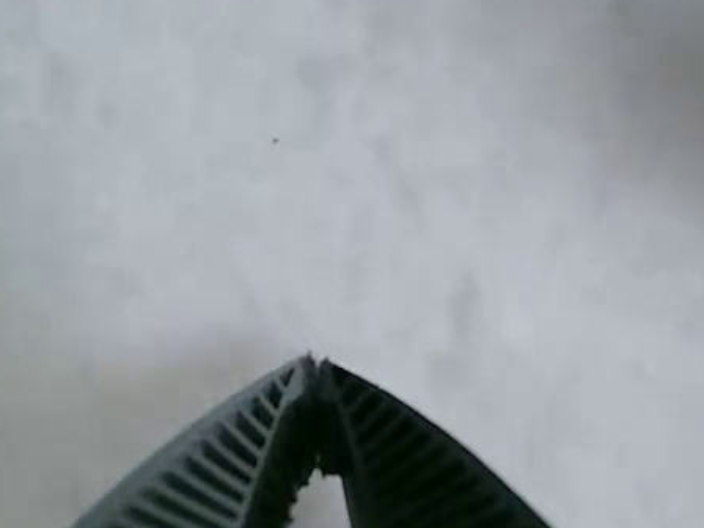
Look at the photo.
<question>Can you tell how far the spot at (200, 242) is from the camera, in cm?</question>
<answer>14.3 cm.</answer>
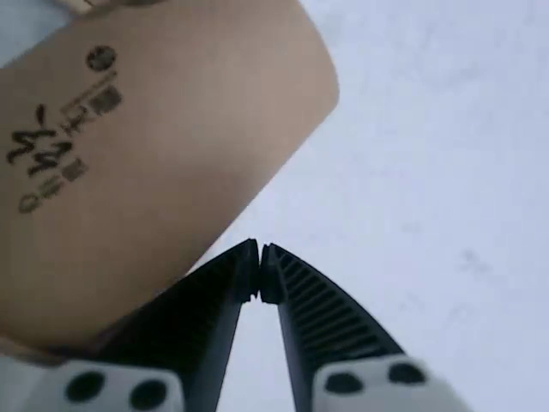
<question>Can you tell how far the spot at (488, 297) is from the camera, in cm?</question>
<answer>19.9 cm.</answer>
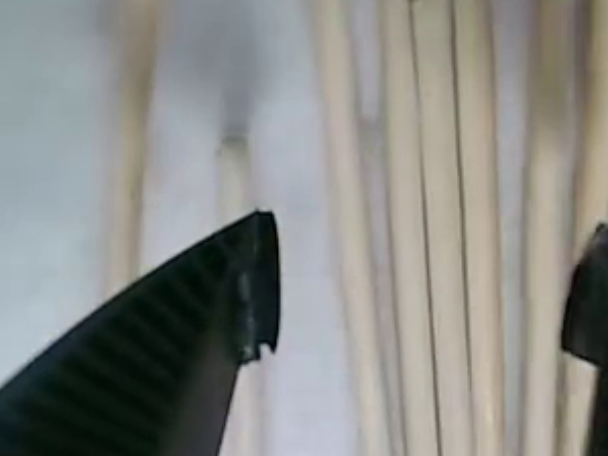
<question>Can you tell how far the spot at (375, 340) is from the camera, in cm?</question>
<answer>17.0 cm.</answer>
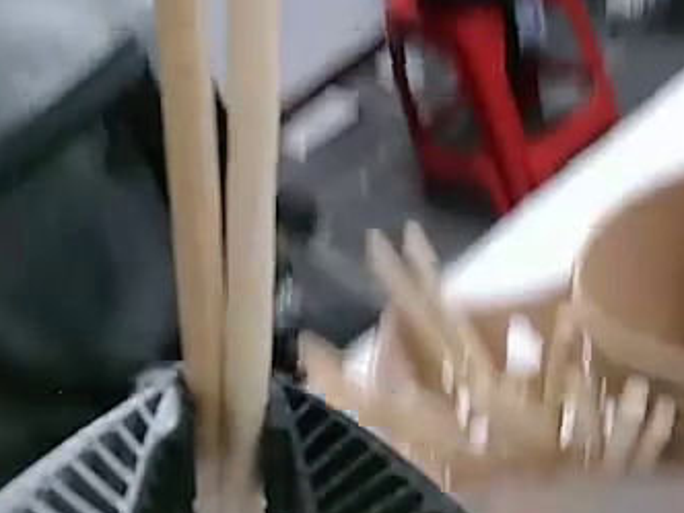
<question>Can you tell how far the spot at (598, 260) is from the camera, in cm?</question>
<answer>22.9 cm.</answer>
